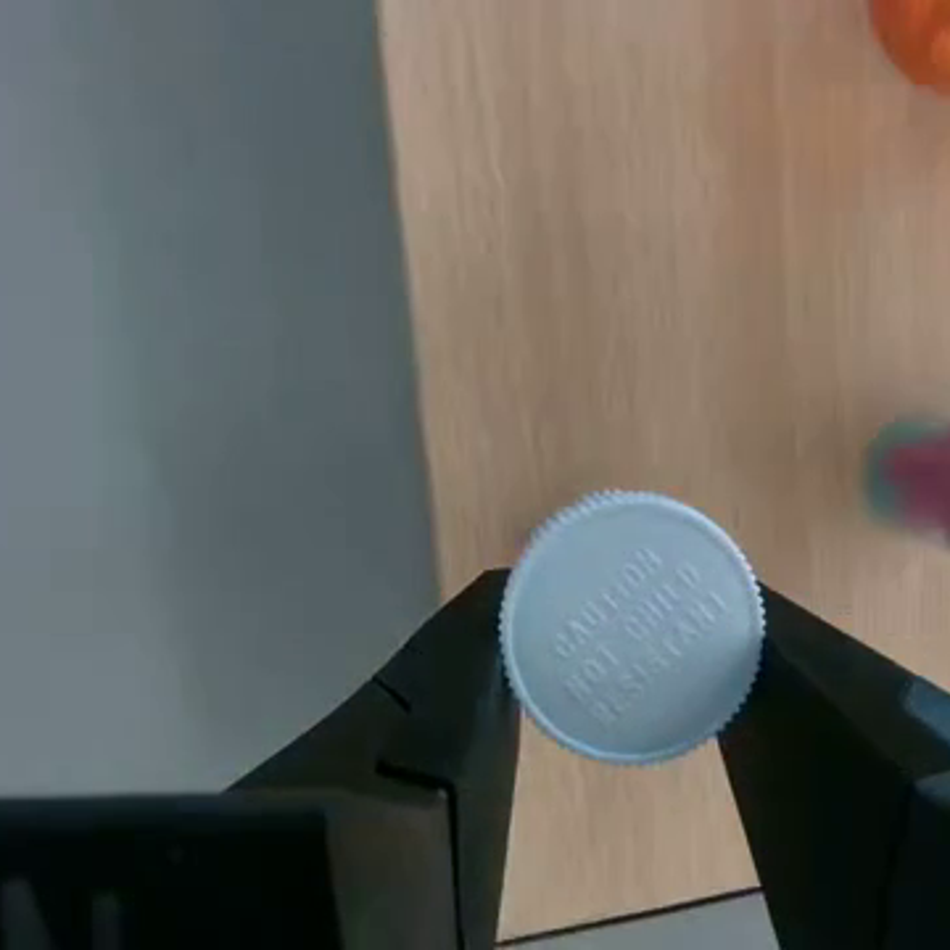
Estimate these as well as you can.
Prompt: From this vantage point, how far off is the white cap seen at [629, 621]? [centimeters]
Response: Depth: 8.5 cm.

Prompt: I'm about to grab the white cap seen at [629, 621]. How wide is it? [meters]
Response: Looks like 0.026 m.

